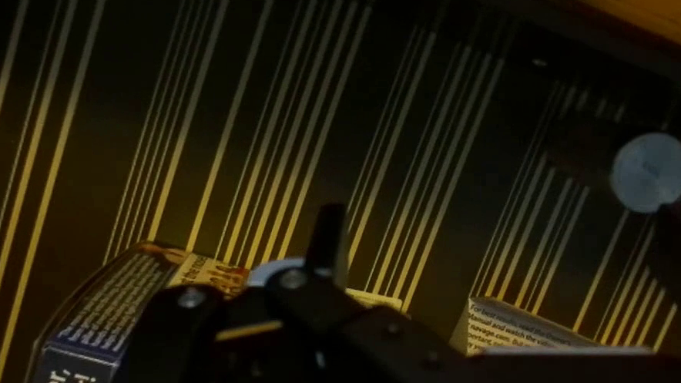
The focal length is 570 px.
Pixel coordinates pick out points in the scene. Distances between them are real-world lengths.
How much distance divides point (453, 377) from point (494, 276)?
1.059ft

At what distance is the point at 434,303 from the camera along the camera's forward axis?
39.2cm

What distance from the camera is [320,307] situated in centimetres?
10.7

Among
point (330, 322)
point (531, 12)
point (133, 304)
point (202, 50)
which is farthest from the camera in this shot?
point (202, 50)

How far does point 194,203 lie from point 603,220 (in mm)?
277

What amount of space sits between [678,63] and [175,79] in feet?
0.89

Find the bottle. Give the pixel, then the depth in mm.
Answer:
(650,172), 275 mm

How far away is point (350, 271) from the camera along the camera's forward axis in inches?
15.13

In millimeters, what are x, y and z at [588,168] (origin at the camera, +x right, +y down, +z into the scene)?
(138, -13, 302)

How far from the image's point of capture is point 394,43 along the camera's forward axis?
0.35 m

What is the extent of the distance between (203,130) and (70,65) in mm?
83

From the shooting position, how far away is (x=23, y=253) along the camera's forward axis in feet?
1.22

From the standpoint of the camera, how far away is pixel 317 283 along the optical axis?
117 millimetres

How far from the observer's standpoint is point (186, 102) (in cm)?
35.4

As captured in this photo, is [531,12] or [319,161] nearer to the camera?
[531,12]

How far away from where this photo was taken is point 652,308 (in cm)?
40.0

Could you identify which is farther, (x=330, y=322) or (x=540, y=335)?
(x=540, y=335)

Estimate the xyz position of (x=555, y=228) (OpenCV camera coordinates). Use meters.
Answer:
(0.149, 0.026, 0.383)
